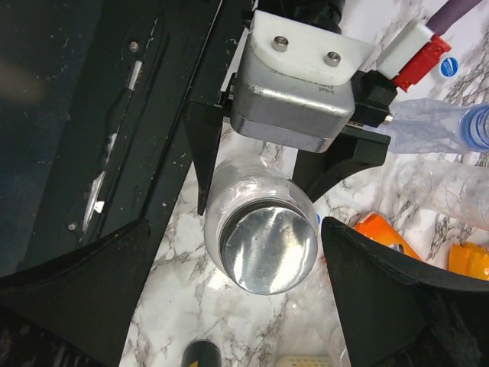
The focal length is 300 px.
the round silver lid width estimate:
5.1 cm
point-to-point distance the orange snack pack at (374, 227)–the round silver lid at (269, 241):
30.0 cm
